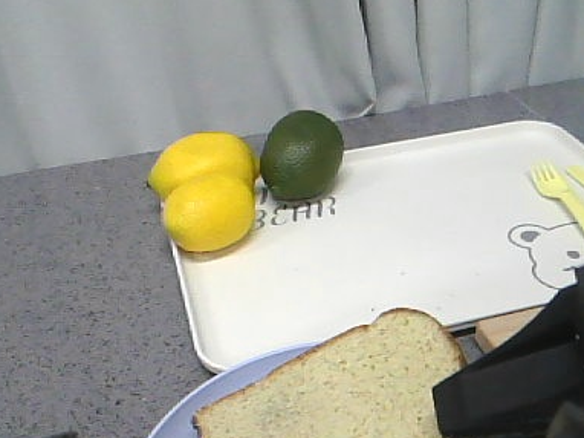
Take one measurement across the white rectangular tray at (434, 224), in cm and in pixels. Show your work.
Real size ≈ 31.0 cm
Edges: (181, 279), (563, 210)
Size in the image = √((563 − 181)² + (279 − 210)²) = 388 px
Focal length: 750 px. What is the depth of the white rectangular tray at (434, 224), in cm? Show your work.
Distance from the camera = focal length × real size / size in the image = 750 × 31.0 / 388 = 59.9 cm
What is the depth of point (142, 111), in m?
0.712
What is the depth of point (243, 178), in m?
0.587
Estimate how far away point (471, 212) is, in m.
0.618
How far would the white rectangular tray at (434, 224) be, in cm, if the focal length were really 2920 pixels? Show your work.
Distance from the camera = focal length × real size / size in the image = 2920 × 31.0 / 388 = 233.3 cm
